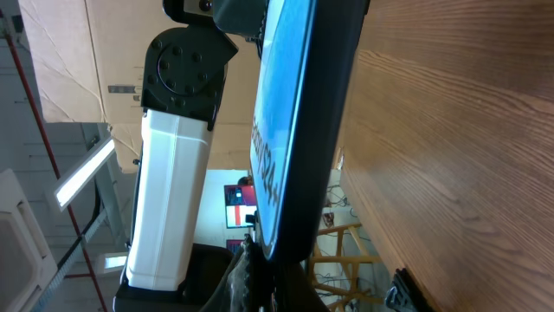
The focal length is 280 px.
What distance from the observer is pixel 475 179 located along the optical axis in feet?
1.214

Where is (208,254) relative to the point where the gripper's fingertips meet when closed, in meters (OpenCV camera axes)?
(-0.080, 0.086, 0.244)

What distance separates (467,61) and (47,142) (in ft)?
11.245

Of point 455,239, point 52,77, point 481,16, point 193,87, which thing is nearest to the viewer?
point 193,87

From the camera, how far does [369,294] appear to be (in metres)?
2.193

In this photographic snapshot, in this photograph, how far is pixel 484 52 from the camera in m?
0.351

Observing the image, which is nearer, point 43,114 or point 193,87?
point 193,87

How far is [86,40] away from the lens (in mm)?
665

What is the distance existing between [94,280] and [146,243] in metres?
3.939

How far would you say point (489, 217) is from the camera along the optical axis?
0.349 metres

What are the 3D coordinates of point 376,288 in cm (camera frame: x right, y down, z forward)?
(76.8, 100.3, 209.3)

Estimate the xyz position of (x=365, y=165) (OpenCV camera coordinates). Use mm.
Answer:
(230, 27, 707)

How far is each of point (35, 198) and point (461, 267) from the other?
12.806 feet

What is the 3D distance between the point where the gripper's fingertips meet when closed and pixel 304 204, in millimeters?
52

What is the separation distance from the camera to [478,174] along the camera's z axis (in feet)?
1.198

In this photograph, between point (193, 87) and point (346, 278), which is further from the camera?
point (346, 278)

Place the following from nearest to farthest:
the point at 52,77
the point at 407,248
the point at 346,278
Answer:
the point at 407,248 → the point at 52,77 → the point at 346,278

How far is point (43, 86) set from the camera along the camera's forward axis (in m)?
0.689

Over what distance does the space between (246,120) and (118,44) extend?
363 millimetres

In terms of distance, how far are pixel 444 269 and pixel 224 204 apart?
8.386 ft

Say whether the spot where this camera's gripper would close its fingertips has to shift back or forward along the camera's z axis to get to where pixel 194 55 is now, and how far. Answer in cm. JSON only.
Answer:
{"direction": "forward", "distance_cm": 11.4}

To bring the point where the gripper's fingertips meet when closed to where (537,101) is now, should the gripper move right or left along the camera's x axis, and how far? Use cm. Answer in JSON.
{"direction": "right", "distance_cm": 27.4}

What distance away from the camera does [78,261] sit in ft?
10.712

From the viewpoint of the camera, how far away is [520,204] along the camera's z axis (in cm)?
31.0

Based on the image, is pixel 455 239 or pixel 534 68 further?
pixel 455 239

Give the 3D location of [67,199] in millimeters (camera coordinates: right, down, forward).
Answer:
(-1746, 383, 2344)

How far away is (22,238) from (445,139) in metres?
2.484
